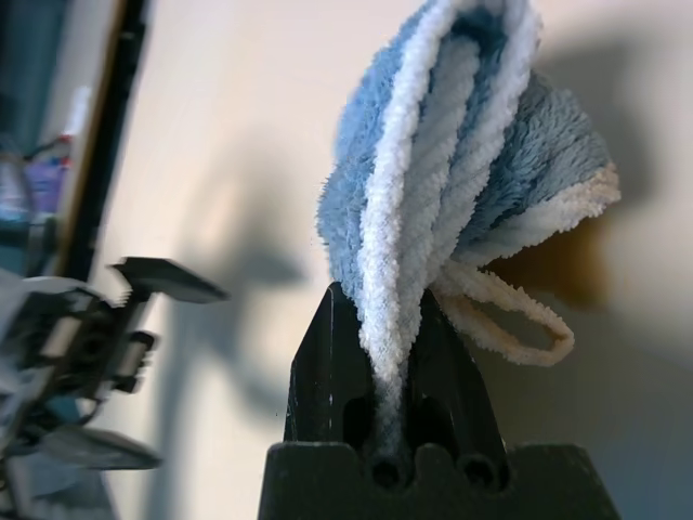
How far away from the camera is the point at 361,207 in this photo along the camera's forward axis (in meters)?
0.097

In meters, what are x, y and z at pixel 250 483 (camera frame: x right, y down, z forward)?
(-0.051, 0.126, 0.238)

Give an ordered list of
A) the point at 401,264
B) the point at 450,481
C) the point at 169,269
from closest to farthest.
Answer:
1. the point at 450,481
2. the point at 401,264
3. the point at 169,269

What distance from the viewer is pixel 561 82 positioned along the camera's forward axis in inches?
5.39

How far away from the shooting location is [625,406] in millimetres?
110

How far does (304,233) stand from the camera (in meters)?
0.226

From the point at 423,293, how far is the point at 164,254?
35.0cm

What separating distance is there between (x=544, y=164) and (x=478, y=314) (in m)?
0.044

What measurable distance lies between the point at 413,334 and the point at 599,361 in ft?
0.205

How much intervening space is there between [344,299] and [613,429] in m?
0.080

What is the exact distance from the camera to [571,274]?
0.125m

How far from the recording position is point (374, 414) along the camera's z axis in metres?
0.083

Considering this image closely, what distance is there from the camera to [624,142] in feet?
0.395

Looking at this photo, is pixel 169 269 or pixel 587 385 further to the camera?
pixel 169 269

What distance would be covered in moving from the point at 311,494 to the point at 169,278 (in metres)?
0.165

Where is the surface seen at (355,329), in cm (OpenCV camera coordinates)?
(0.3, 1.5, 9.2)

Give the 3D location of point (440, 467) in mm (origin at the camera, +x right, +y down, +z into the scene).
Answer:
(15, 32, 64)

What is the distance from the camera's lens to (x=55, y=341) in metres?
0.204

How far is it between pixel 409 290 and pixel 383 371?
0.060ft

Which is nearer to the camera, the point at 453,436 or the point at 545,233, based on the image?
the point at 453,436

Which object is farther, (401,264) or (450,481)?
(401,264)

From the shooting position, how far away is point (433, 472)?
0.209 feet

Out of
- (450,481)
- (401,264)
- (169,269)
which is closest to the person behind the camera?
(450,481)
